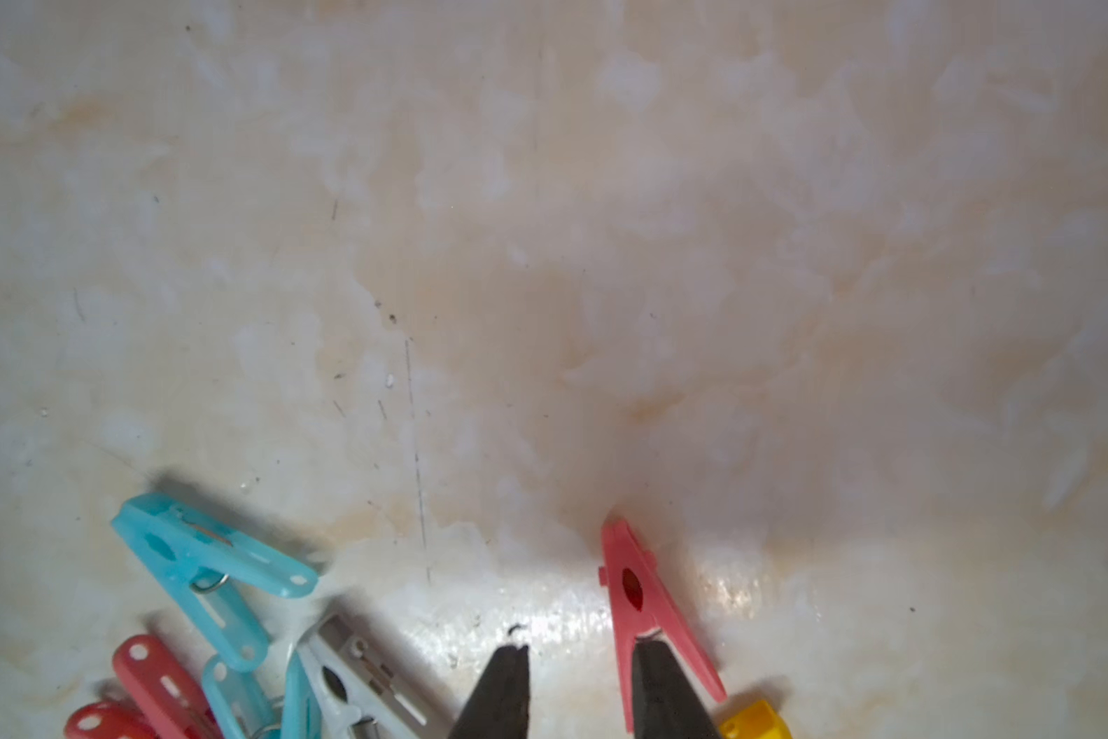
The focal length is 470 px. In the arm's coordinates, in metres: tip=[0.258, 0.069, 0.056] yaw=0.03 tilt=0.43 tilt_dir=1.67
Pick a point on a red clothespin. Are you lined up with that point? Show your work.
Red clothespin: pixel (643, 608)
Going straight down, the gripper lands at: (592, 591)
Gap right in the image ≈ 0.014 m
Gap up in the image ≈ 0.000 m
Image right, in the arm's axes = (cos(yaw), sin(yaw)) = (cos(0.03), sin(0.03)) = (1.000, 0.030)
Image up, in the arm's axes = (-sin(yaw), cos(yaw)) = (-0.030, 1.000)
Move = gap right × image right + gap up × image up = 0.014 × (1.000, 0.030) + 0.000 × (-0.030, 1.000) = (0.014, 0.000) m
Goal = tip + move = (0.258, 0.069) + (0.014, 0.000) = (0.272, 0.069) m
Distance to move = √(0.014² + 0.000²) = 0.014 m
Lined up (within 0.02 m)? 0.014 < 0.02, so yes
